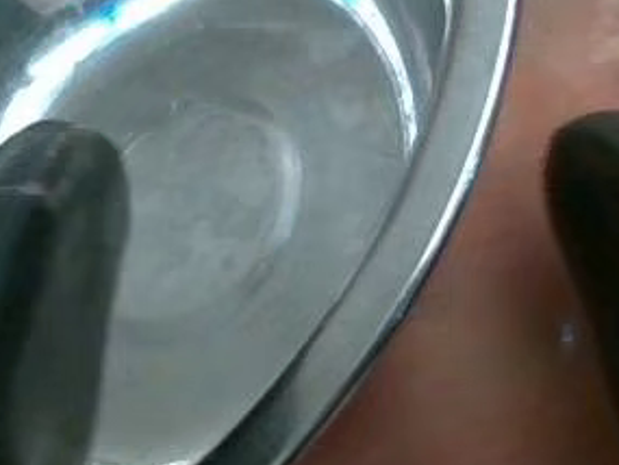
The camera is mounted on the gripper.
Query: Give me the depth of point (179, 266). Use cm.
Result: Approx. 14.7 cm.
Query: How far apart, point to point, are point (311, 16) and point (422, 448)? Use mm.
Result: Approx. 73 mm.
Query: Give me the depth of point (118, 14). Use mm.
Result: Approx. 167 mm.
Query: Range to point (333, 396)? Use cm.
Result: Approx. 7.2 cm.
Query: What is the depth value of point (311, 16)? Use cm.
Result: Approx. 14.6 cm.
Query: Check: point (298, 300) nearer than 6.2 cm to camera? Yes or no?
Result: No.
